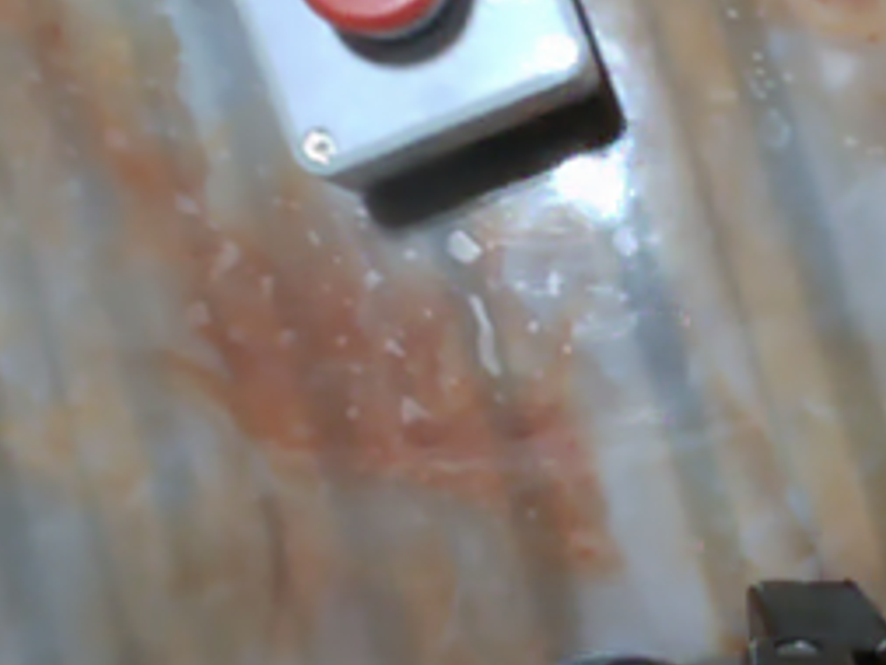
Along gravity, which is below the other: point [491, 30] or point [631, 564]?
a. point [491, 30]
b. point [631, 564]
b

